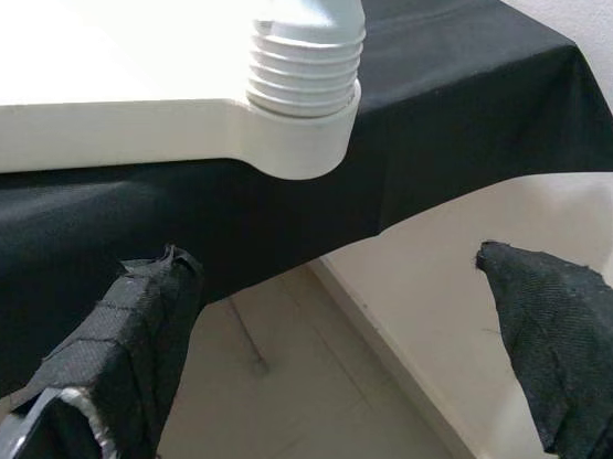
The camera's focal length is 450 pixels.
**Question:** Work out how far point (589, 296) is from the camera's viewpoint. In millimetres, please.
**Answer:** 72 mm

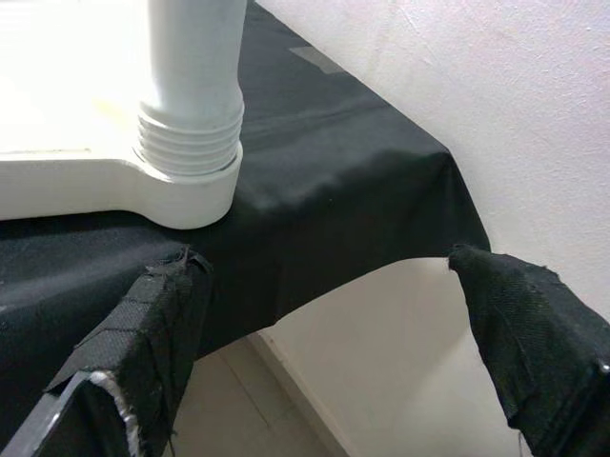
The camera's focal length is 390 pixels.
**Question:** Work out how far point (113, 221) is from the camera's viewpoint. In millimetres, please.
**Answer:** 186 mm

